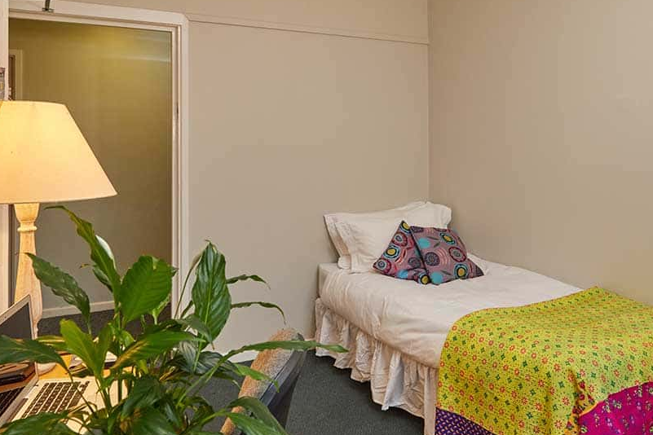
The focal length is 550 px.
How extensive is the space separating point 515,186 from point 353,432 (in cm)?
179

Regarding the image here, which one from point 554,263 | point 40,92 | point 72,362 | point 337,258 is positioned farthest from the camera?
point 40,92

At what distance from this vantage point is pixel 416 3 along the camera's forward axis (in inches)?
160

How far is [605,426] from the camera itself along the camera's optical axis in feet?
6.36

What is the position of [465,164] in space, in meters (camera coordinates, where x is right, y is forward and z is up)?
(0.97, 3.85, 0.37)

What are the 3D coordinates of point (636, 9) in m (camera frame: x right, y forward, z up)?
(1.54, 2.71, 1.03)

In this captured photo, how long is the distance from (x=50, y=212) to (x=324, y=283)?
263 centimetres

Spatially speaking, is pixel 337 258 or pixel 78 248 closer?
pixel 337 258

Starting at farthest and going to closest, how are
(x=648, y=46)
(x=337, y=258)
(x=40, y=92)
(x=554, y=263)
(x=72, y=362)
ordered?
1. (x=40, y=92)
2. (x=337, y=258)
3. (x=554, y=263)
4. (x=648, y=46)
5. (x=72, y=362)

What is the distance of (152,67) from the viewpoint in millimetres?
5034

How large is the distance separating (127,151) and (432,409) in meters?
3.60

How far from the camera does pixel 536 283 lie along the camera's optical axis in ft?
10.1

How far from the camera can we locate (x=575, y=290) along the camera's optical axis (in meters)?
2.96

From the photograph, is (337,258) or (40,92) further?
(40,92)

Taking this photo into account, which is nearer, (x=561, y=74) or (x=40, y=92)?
(x=561, y=74)

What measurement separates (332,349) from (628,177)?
236 centimetres

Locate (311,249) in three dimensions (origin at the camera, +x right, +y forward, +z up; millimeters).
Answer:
(-101, 3830, -222)

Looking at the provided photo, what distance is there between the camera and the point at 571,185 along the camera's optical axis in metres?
3.08

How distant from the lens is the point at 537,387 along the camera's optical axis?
2038 mm

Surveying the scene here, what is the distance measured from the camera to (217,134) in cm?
351

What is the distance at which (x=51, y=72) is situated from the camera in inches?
183

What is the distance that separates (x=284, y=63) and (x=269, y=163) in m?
0.68

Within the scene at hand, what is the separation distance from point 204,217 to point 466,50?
6.90 ft
